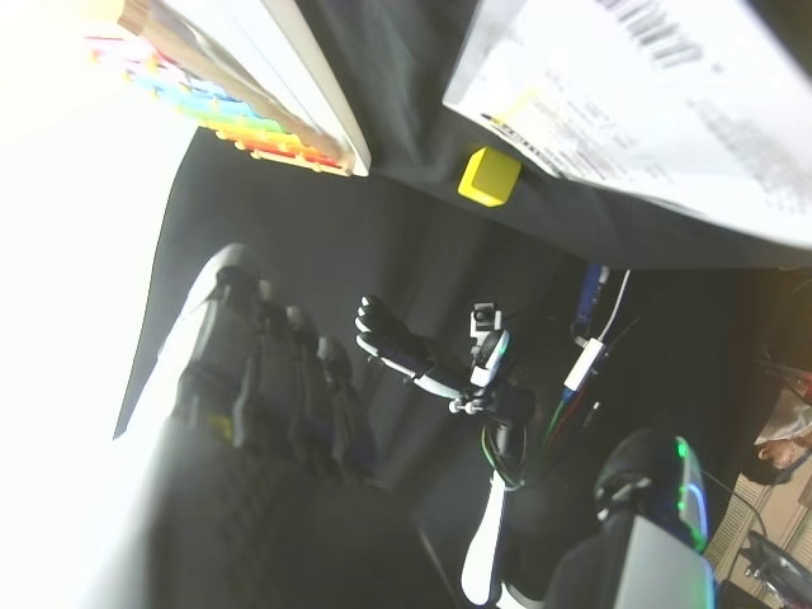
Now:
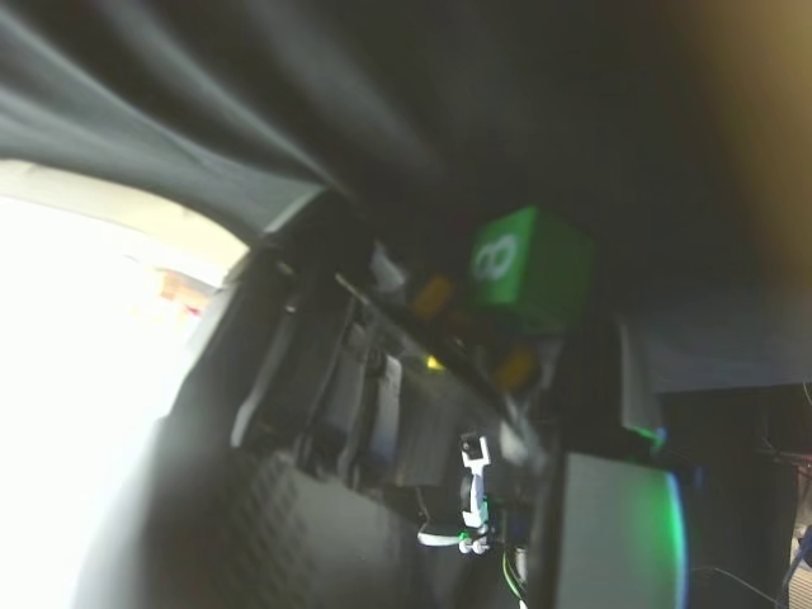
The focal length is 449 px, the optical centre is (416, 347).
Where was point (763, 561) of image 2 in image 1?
[720, 456]
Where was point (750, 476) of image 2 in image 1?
[736, 380]
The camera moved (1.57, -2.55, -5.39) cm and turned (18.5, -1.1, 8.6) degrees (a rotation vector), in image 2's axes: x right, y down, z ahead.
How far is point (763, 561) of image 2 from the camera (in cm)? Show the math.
In image 1: (720, 456)
Lens distortion: too large to triangulate
Estimated depth ≈ 83.4 cm
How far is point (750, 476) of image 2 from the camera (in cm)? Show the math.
In image 1: (736, 380)
Lens distortion: too large to triangulate
Estimated depth ≈ 90.4 cm
